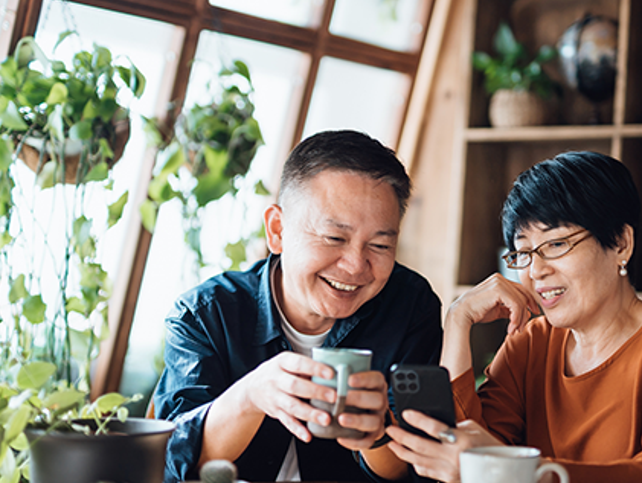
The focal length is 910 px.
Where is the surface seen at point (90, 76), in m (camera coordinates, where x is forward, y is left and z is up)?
(1.52, 0.38, 0.27)

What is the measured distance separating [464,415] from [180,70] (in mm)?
2099

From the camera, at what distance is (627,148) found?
3392 millimetres

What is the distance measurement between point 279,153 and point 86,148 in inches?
89.9

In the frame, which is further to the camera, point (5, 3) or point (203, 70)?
point (203, 70)

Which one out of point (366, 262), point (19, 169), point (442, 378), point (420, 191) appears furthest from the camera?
point (420, 191)

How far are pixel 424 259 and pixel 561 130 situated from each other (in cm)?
93

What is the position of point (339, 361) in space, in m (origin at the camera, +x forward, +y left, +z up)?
(1.21, -0.02, -0.16)

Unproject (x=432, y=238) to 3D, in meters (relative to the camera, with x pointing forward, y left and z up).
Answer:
(4.06, -0.50, 0.01)

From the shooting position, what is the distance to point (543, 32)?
12.5 feet

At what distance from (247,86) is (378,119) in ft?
3.37

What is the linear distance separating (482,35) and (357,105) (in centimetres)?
64

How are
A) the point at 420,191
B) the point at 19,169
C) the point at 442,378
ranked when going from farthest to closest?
the point at 420,191
the point at 19,169
the point at 442,378

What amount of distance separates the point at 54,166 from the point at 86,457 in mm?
575

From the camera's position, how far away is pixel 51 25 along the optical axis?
2.96 meters

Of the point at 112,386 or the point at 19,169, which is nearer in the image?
the point at 19,169

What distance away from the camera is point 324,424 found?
123 centimetres

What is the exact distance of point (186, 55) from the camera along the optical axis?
3316 mm

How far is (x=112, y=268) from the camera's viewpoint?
3389 mm

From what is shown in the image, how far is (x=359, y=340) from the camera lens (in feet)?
5.81

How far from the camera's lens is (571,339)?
5.70 ft

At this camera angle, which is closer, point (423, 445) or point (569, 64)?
point (423, 445)

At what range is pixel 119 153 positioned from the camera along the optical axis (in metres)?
2.46
